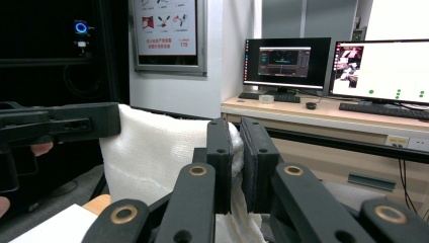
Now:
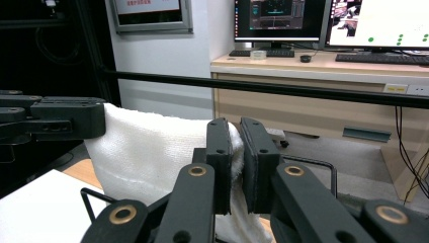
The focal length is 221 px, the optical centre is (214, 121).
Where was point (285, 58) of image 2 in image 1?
[291, 103]
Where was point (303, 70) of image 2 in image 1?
[308, 116]
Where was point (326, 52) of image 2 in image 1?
[329, 99]
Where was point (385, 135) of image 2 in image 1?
[390, 184]
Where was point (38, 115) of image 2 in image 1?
moved
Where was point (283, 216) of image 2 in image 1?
on the gripper
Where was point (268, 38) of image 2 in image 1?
[275, 84]
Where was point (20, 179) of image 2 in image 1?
[23, 207]
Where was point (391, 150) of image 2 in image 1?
[396, 199]
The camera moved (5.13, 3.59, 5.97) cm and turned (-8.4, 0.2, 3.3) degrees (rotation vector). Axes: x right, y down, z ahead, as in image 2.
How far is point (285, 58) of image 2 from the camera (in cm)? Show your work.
Match in image 1: (291, 103)
Lens distortion: small
Without the rotation = (291, 103) rotated by (8.4, -0.2, -3.3) degrees = (290, 65)
Shift in y = 65 − 58 = 7 px, too small to triangulate
Depth by eye ≈ 141.5 cm
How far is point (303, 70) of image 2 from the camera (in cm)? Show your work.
Match in image 1: (308, 116)
Lens distortion: small
Without the rotation = (308, 116) rotated by (8.4, -0.2, -3.3) degrees = (307, 78)
Shift in y = 78 − 70 = 8 px, too small to triangulate
Depth by eye ≈ 118.1 cm
